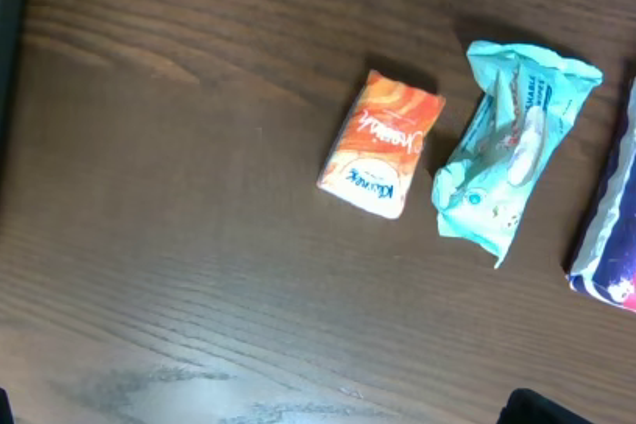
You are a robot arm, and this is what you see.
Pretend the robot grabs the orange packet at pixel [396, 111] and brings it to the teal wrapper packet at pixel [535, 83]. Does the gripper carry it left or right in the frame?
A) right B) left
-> A) right
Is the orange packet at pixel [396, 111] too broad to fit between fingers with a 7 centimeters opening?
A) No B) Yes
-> A) No
